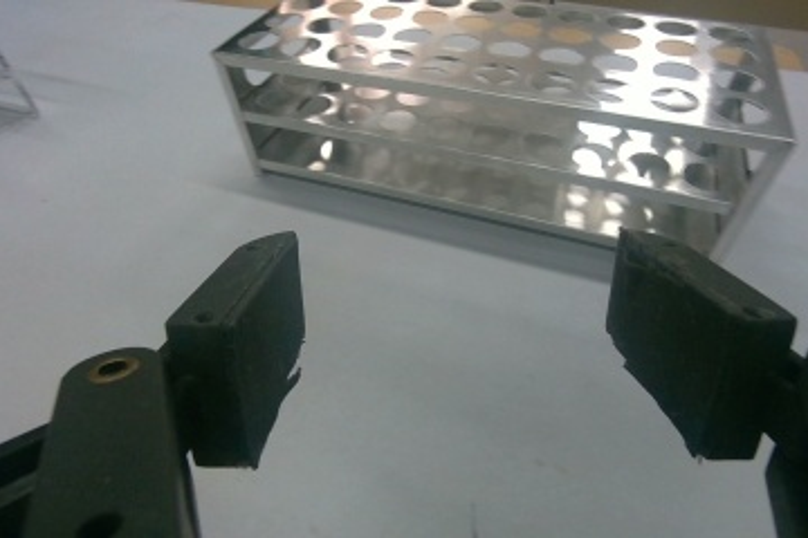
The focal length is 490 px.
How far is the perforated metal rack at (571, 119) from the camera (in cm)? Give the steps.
Real size ~ 23.8 cm
Edges: (220, 73), (785, 150)
Size in pixels = sqrt((785 - 220)**2 + (150 - 73)**2) = 570 px
Depth = focal length * real size / size in pixels = 490 * 23.8 / 570 = 20.5 cm
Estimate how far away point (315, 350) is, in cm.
19.9
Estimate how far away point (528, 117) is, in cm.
19.7
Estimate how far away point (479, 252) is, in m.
0.234
